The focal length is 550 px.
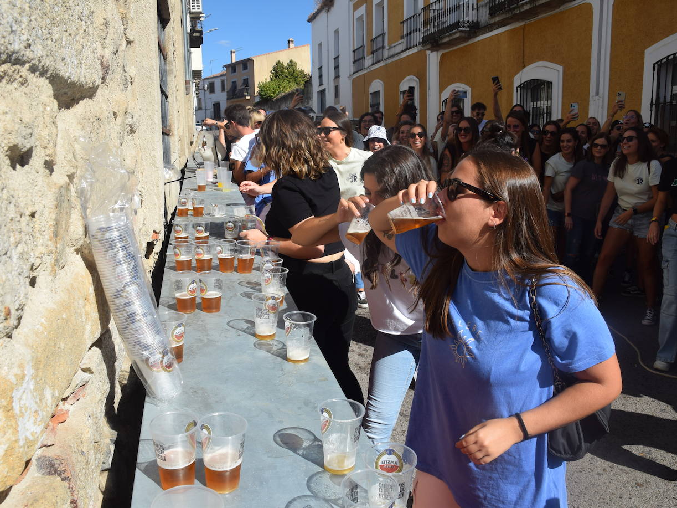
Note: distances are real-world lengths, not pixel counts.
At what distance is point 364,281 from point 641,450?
87.7 inches

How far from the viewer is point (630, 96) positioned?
10472 millimetres

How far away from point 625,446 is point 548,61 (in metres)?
11.2

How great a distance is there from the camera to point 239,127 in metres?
7.17

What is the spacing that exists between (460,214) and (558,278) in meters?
0.37

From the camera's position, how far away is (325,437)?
1.43 metres

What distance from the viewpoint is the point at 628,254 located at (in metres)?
7.05

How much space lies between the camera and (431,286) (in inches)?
79.8

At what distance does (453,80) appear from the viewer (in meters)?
17.4

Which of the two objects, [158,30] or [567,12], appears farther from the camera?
[567,12]

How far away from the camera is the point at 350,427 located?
1.46 meters

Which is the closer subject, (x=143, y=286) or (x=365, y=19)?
(x=143, y=286)

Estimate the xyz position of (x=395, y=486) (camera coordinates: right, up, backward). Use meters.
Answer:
(0.14, -0.56, -1.33)

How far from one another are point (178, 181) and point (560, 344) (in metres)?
5.83

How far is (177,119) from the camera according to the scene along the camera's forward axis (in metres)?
7.56

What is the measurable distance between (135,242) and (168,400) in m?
0.46

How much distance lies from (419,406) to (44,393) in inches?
57.4

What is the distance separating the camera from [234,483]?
1.26 m

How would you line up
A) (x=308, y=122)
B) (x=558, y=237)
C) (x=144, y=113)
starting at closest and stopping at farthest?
(x=144, y=113) < (x=308, y=122) < (x=558, y=237)

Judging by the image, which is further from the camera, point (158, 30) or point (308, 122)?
point (158, 30)

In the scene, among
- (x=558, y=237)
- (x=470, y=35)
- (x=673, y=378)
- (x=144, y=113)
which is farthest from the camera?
(x=470, y=35)

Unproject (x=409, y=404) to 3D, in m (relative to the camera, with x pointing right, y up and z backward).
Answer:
(0.54, -1.14, -4.17)

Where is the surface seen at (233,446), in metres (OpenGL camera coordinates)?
(-0.24, -0.45, -1.28)
